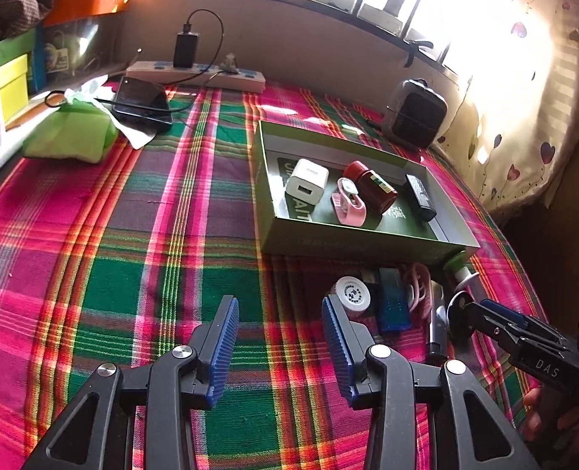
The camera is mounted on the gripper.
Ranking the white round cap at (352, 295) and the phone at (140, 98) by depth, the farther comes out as the phone.
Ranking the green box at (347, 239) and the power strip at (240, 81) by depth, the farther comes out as the power strip.
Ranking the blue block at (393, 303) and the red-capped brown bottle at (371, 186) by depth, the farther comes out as the red-capped brown bottle.
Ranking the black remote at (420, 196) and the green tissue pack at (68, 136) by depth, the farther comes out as the black remote.
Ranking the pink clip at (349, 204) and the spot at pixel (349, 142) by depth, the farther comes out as the spot at pixel (349, 142).
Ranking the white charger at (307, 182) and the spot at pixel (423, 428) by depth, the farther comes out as the white charger at (307, 182).
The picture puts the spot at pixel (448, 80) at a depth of 539 millimeters.
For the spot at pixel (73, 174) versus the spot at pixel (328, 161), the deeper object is the spot at pixel (328, 161).
